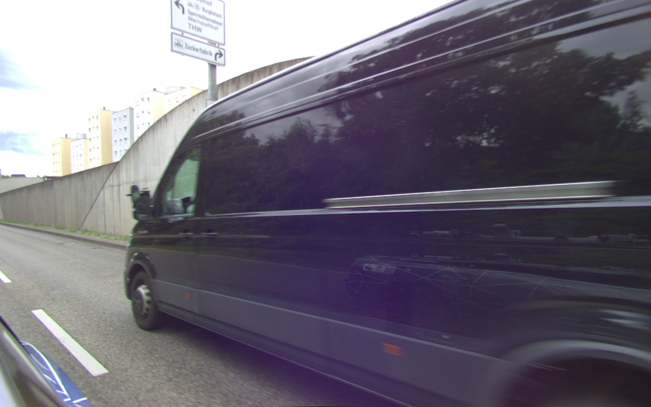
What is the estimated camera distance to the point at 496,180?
154cm

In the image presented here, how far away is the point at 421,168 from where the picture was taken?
1887mm

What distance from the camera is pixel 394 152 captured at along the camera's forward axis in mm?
1904

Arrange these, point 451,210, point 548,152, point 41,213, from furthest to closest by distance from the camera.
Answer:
1. point 41,213
2. point 451,210
3. point 548,152

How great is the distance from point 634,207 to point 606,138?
0.92ft

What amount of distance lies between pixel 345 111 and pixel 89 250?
13.3m

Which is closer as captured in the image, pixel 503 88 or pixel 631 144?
pixel 631 144

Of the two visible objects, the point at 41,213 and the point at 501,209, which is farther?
the point at 41,213

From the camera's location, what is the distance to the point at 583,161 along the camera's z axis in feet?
4.48

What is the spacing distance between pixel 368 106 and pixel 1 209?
5575 centimetres

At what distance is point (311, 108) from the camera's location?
7.48 ft

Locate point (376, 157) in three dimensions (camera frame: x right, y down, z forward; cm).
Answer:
(33, -25, 198)

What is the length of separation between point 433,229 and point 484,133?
0.51 meters

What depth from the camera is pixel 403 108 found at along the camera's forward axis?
1.89 m

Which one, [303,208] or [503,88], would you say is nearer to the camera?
[503,88]

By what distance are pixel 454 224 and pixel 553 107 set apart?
0.65m

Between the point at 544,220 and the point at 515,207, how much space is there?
0.11 meters

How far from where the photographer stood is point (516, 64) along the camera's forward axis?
1.43m

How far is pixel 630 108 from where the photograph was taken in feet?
4.10

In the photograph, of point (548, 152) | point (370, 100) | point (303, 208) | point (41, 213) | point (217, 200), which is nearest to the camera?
point (548, 152)

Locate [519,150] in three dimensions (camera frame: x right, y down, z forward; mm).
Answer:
(894, -227, 1521)

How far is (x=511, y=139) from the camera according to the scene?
1.49 meters

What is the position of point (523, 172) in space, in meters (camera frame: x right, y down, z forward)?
(0.91, -0.13, 1.52)
